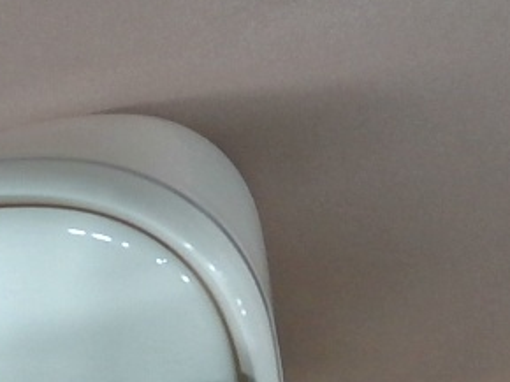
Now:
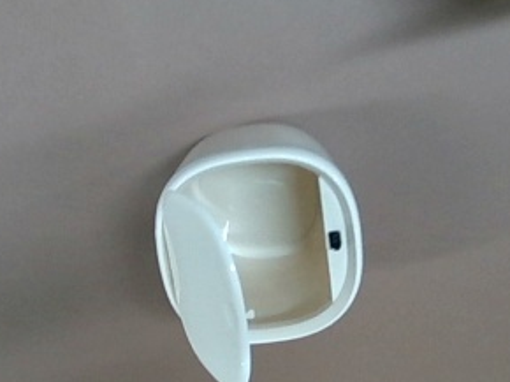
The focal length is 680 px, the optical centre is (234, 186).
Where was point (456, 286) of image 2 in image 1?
out of view
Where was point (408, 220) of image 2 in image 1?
[405, 321]
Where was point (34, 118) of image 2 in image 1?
out of view
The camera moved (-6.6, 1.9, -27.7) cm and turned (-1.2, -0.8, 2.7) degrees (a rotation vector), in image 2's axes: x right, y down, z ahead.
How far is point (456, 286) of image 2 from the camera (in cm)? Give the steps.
Same point in image 1: out of view, so can't triangulate
Estimated depth ≈ 58.6 cm
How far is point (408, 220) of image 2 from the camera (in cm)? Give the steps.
Same point in image 1: (405, 321)
Lens distortion: small
With the camera's turn undone = (405, 321) rotated by (1.2, 0.8, -2.7) degrees = (420, 298)
Parallax in y = 298 − 220 = 78 px
Pixels from centre = 298 − 186 = 112 px
Depth = (focal length × move down − pixels from centre × move ahead) ÷ parallax = (680 × 1.9 − 112 × (-27.7)) ÷ 78 = (1292 − (-3102.4)) ÷ 78 = 4394.4 ÷ 78 = 56.3 cm
